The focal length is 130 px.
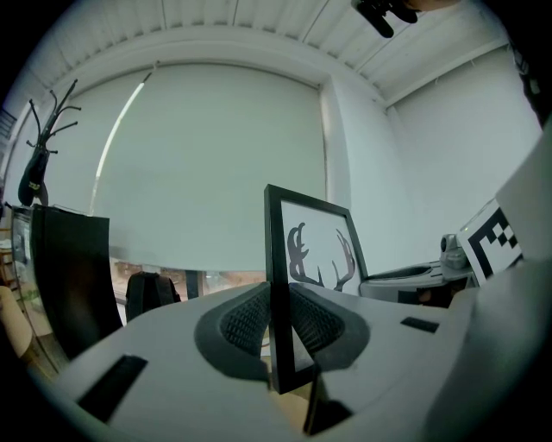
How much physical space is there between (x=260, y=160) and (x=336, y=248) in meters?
0.80

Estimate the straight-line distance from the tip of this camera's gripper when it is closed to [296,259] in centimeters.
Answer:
2.3

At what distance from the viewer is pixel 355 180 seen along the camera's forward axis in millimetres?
812

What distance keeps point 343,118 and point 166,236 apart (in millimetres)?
1514

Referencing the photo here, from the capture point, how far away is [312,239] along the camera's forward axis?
0.14 m

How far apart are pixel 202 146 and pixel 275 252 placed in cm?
87.6

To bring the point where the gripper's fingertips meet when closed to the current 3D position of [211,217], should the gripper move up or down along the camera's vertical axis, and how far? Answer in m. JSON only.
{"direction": "up", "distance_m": 0.060}

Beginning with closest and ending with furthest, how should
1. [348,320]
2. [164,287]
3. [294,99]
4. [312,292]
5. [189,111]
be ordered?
[348,320] → [312,292] → [164,287] → [189,111] → [294,99]

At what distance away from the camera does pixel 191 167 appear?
0.66 meters

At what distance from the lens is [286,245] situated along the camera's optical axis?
126 mm

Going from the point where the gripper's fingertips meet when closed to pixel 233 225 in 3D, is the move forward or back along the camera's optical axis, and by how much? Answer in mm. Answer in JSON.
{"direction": "forward", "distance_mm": 609}

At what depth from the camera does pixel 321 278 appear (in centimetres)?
12.7

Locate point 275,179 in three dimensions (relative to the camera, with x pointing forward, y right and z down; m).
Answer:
(0.828, -0.011, -0.262)

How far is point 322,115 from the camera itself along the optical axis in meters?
1.04

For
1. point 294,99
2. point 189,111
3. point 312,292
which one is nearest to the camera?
point 312,292

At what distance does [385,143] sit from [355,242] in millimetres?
1615

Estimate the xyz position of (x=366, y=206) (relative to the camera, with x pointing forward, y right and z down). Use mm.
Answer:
(824, 636, -89)

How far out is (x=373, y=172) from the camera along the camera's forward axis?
2.915 ft

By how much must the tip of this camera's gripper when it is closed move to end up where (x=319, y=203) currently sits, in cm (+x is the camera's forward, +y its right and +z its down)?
(5.3, 4.7, -7.4)

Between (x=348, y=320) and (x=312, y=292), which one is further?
(x=312, y=292)

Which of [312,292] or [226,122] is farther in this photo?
[226,122]

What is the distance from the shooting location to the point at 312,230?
14.4 centimetres

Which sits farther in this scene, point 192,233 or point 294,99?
point 294,99

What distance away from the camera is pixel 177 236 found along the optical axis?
0.61 meters

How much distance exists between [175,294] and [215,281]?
355 mm

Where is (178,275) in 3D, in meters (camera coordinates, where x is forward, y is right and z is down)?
(0.668, -0.620, 0.358)

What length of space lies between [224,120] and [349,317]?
1.08 metres
